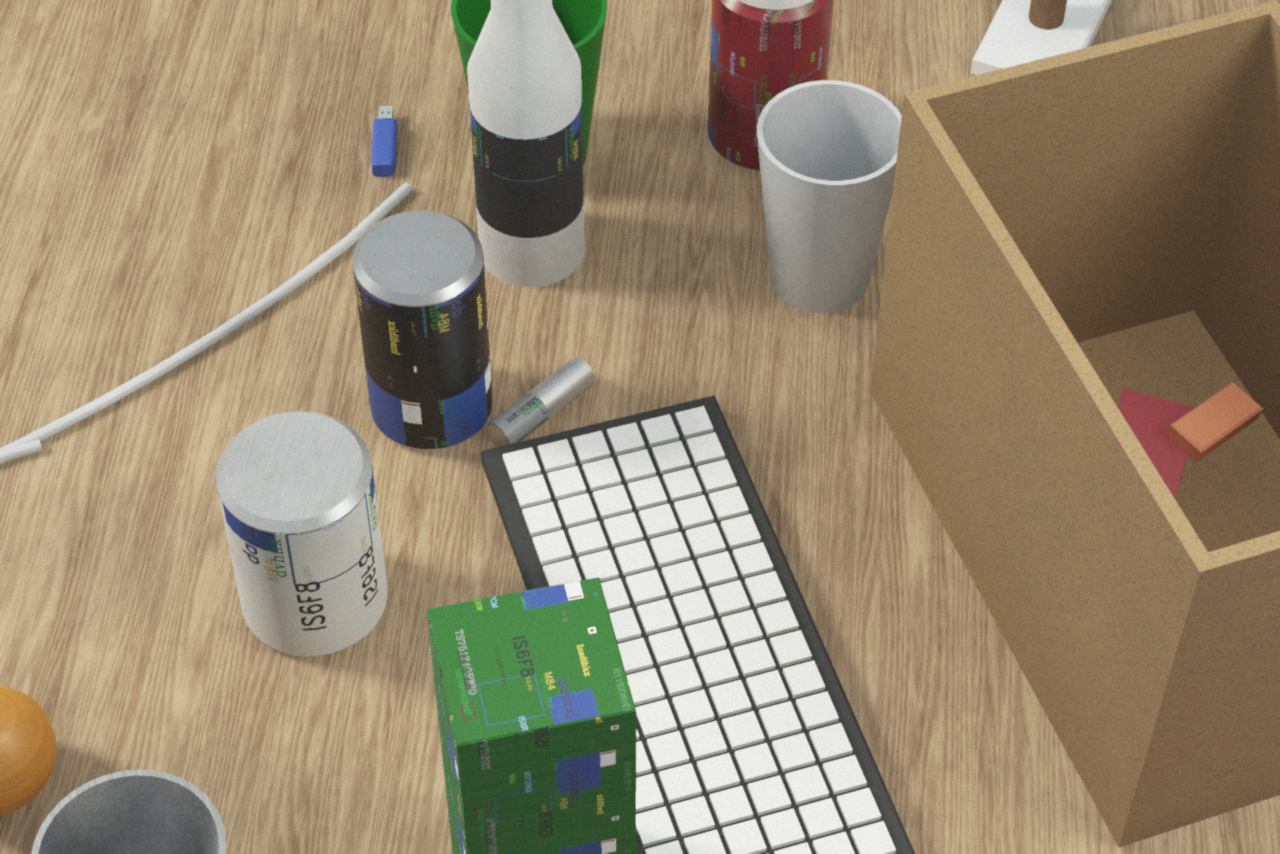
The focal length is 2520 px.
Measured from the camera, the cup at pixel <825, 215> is 4 feet away.
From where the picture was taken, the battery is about 4 feet away.
